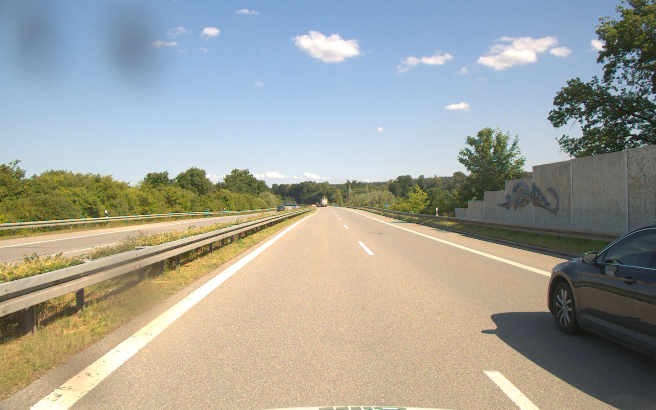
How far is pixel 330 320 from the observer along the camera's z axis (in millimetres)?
7363

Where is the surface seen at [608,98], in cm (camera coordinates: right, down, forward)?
(2132, -758, 4276)

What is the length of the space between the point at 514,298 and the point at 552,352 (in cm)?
338

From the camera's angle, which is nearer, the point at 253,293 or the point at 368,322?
the point at 368,322

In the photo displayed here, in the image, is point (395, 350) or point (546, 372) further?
point (395, 350)

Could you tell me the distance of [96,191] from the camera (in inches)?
1878

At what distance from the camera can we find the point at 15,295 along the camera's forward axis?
17.9 ft

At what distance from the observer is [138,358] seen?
215 inches

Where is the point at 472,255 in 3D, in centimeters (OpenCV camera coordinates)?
(429, 158, 1700)

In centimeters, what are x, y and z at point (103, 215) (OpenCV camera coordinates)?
(-1908, 109, 4573)

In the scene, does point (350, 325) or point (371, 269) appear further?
point (371, 269)

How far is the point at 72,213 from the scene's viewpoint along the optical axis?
131 feet

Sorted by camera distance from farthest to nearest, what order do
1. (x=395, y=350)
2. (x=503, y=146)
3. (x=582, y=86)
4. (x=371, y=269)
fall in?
(x=582, y=86) > (x=503, y=146) > (x=371, y=269) > (x=395, y=350)

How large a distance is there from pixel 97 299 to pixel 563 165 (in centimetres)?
1981

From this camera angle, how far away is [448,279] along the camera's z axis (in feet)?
37.6

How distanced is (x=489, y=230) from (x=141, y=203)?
4359 centimetres

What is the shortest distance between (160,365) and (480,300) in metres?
5.51

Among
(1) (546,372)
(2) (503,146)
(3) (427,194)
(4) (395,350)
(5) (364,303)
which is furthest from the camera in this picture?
(3) (427,194)

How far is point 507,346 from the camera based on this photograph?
608cm

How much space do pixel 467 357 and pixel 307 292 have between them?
14.6ft

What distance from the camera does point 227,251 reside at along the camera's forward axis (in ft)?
57.0

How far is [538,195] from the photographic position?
2583 centimetres

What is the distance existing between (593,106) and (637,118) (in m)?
3.41
